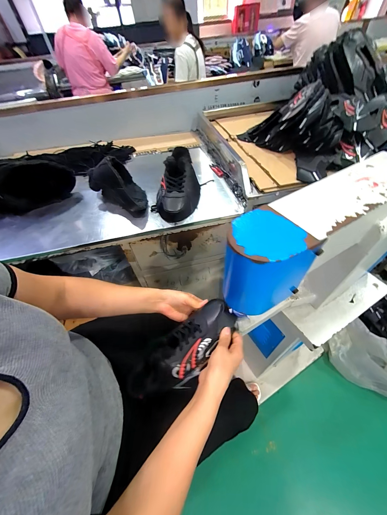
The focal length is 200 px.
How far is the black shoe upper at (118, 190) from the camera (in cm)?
61.7
